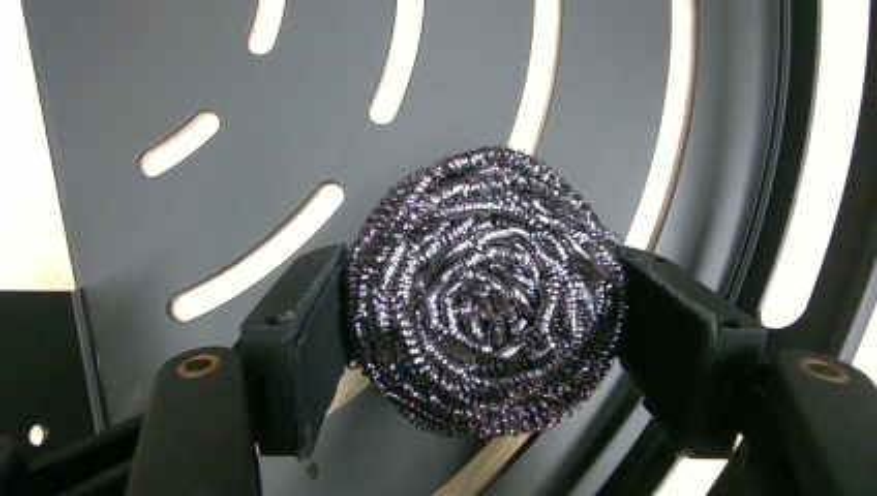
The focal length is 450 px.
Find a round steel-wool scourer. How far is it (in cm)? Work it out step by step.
Position in the image: (485, 280)
Opposite edges: (487, 147), (487, 437)
Size in the image = 437 - 147 = 290 px
Real size ≈ 4.7 cm
Depth = focal length · real size / size in the image = 450 · 4.7 / 290 = 7.3 cm
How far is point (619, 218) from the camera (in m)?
0.126
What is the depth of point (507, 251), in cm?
7.0
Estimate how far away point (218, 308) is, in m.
0.122
